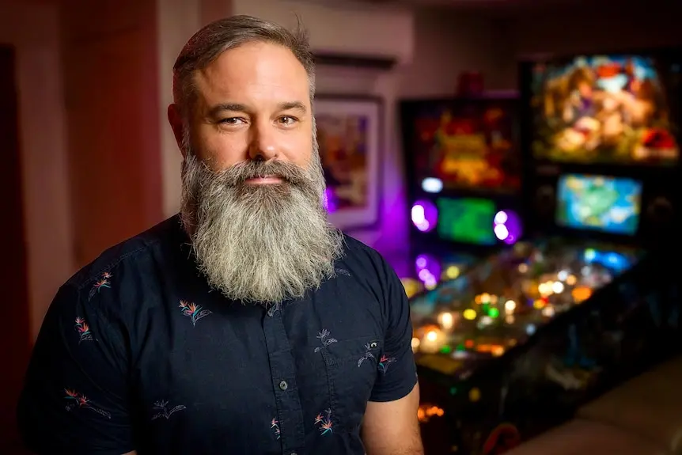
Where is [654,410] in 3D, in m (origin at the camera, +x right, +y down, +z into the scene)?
(1.25, 0.73, 2.37)

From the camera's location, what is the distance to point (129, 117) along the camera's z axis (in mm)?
3352

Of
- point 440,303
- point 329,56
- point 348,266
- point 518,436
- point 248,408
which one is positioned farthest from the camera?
point 329,56

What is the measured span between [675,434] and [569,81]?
1.71 m

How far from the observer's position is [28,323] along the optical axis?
12.1ft

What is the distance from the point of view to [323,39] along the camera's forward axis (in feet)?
11.3

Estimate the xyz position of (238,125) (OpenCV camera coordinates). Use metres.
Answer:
(-0.20, -0.20, 1.17)

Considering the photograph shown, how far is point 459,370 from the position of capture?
209cm

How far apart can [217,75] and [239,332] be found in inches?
19.9

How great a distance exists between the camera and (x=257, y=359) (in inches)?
45.9

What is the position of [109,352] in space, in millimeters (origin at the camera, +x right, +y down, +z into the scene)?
(-419, 226, 1080)

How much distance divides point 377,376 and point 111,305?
60cm

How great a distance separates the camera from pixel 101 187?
3625 millimetres

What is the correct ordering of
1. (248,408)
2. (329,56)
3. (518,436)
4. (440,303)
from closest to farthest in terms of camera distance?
(248,408) → (518,436) → (440,303) → (329,56)

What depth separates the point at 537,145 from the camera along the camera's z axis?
3.24 meters

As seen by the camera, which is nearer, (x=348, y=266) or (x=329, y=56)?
(x=348, y=266)

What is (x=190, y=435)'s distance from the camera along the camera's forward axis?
1106mm

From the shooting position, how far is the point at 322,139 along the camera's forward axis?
3.80m

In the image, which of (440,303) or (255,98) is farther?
(440,303)

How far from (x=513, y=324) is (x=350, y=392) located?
1366 millimetres

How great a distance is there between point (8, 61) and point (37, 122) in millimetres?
380

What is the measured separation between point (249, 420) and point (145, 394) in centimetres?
20

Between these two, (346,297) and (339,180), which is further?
(339,180)
